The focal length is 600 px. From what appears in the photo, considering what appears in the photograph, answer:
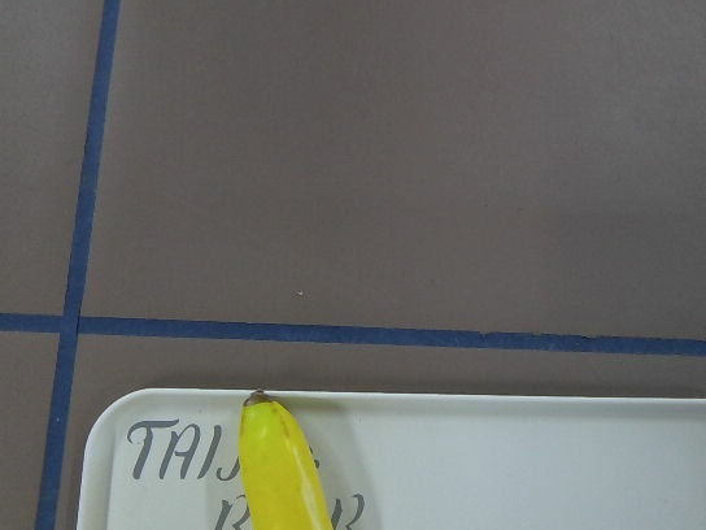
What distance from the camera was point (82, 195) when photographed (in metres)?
0.360

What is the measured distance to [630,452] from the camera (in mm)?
339

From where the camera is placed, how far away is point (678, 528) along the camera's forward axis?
332 millimetres

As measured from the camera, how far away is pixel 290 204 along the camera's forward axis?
0.364 metres

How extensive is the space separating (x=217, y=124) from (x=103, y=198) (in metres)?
0.080

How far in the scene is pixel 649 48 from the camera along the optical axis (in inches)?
15.57

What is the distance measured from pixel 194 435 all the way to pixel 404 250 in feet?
0.520

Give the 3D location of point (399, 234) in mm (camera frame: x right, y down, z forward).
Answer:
(28, -18, 363)

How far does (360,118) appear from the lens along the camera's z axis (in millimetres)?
377

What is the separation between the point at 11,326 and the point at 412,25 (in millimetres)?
301

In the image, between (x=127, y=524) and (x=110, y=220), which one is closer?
(x=127, y=524)

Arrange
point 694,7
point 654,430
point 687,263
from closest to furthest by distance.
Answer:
point 654,430, point 687,263, point 694,7

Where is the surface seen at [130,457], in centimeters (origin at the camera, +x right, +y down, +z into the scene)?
(-12.0, 10.4, 32.9)

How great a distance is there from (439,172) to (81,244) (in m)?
0.216

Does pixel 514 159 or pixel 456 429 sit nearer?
pixel 456 429

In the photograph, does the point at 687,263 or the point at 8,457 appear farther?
the point at 687,263

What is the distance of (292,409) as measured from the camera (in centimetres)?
33.6

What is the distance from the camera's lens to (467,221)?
1.201 feet

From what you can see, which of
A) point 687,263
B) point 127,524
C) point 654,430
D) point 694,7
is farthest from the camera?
point 694,7

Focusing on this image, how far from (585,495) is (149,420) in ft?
0.808

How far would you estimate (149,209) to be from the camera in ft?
1.180

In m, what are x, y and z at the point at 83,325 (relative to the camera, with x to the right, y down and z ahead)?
(-0.151, 0.034, 0.345)

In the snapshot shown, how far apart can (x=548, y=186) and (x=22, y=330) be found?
319mm
